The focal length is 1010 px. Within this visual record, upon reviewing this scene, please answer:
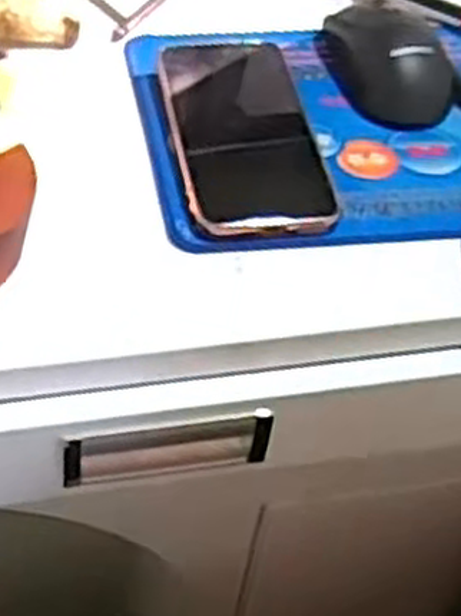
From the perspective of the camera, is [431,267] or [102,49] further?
[102,49]

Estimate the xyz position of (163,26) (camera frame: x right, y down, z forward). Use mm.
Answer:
(-44, -179, 680)

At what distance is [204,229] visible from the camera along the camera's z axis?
540 millimetres

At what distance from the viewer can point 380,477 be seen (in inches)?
23.28

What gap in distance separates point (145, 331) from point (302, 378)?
8.4 cm

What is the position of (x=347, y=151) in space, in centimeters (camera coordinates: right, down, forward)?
(6.5, -8.8, 60.4)

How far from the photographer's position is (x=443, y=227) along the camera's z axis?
562 millimetres

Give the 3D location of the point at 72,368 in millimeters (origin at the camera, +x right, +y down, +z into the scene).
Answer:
(-77, 29, 488)

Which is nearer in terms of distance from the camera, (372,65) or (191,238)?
(191,238)

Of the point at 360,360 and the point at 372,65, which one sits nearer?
the point at 360,360

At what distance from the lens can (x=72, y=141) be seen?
579mm

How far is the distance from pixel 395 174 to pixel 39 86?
214 mm

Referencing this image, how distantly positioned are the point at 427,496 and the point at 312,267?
0.176m

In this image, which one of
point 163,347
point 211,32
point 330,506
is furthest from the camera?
point 211,32

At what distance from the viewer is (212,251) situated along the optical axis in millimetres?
535

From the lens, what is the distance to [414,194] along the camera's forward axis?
1.925ft

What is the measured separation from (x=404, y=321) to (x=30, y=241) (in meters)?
0.193

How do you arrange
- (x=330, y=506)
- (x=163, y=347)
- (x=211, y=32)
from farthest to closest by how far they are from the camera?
1. (x=211, y=32)
2. (x=330, y=506)
3. (x=163, y=347)

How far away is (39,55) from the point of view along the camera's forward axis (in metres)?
0.640

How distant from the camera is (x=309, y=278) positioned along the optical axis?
52.9 cm

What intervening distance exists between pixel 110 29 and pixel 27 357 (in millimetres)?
277

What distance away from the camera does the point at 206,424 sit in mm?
512

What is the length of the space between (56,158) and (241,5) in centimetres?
20.6
